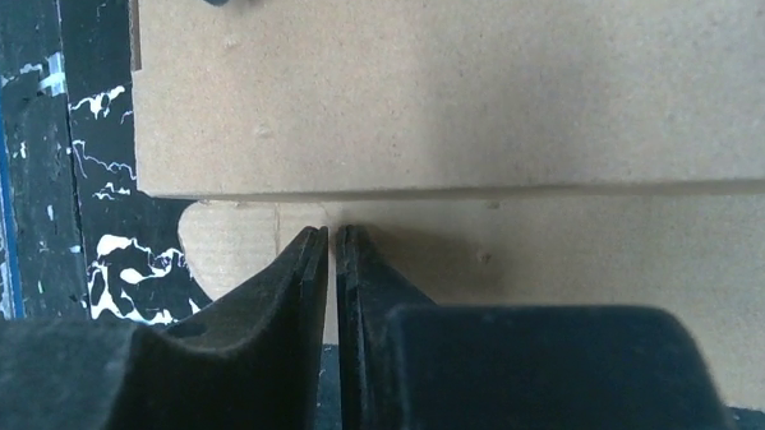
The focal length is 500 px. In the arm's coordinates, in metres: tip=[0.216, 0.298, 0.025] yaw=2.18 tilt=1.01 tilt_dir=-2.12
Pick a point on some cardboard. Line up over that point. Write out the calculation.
Cardboard: at (477, 28)
Going straight down, the gripper lands at: (330, 236)
Offset right in the picture ≈ 0.056 m
Offset up in the picture ≈ 0.042 m
Picture right, in the arm's axes = (cos(yaw), sin(yaw)) = (cos(2.18), sin(2.18)) = (-0.572, 0.820)
Picture up, in the arm's axes = (-sin(yaw), cos(yaw)) = (-0.820, -0.572)
Move = offset right * picture right + offset up * picture up = 0.056 * (-0.572, 0.820) + 0.042 * (-0.820, -0.572) = (-0.066, 0.022) m
Goal = tip + move = (0.216, 0.298) + (-0.066, 0.022) = (0.150, 0.320) m
Length of the move = sqrt((-0.066)^2 + 0.022^2) = 0.070 m
Lined up to begin with (within 0.02 m)? 0.070 >= 0.02, so no
